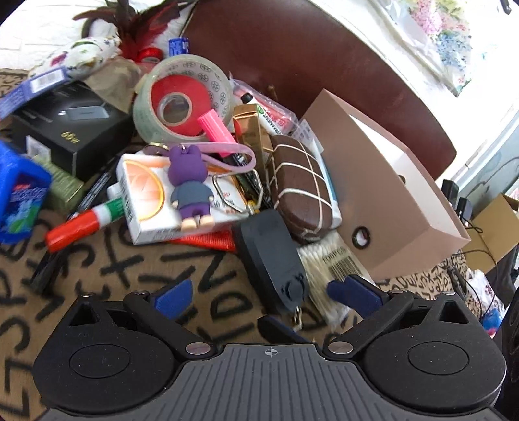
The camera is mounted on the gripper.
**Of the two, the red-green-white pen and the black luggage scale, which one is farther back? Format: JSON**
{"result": "black luggage scale"}

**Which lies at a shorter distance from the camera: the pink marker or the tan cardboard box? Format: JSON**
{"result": "pink marker"}

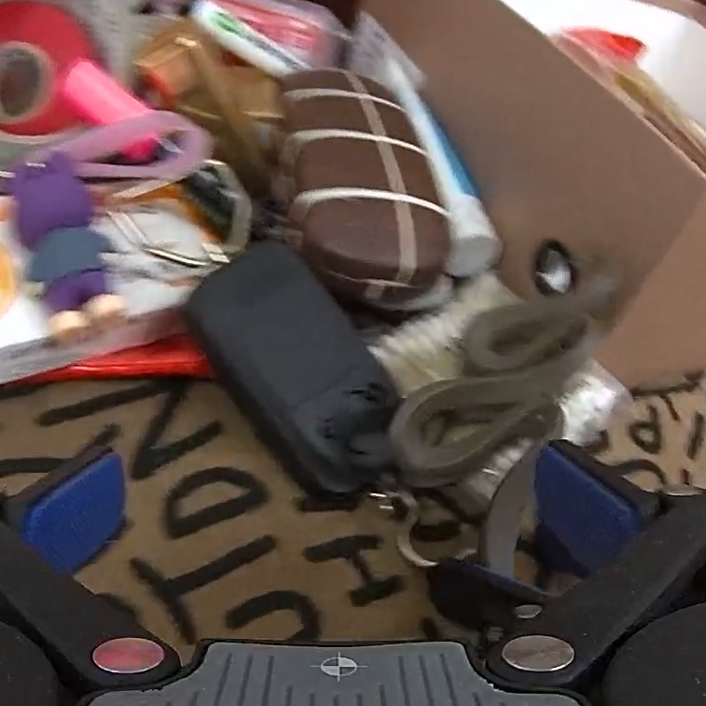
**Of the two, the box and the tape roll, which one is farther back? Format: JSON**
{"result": "tape roll"}

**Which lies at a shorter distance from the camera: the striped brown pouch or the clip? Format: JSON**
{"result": "clip"}

